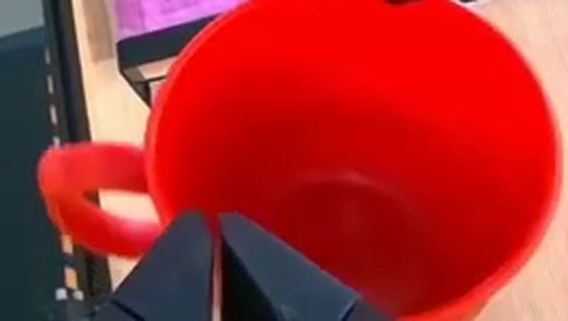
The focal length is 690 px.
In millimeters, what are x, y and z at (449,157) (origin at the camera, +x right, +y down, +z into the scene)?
(36, -1, 164)

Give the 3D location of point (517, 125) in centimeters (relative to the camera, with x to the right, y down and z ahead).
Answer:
(4.7, -0.7, 15.2)

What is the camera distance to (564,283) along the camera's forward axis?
0.231 meters

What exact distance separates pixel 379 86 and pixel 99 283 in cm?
26.7

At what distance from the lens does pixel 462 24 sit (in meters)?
0.155

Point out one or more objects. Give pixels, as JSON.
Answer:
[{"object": "handle", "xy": [84, 197]}]

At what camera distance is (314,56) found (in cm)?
15.8

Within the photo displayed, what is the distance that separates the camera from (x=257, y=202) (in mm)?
164

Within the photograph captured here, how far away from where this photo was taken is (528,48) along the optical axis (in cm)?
25.1

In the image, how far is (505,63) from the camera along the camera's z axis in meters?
0.152

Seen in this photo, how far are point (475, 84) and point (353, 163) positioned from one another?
0.107 ft

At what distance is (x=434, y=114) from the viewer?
0.163 meters

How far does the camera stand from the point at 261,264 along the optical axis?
8.6cm

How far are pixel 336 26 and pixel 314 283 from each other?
0.087 metres

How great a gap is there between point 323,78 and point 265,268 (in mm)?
84
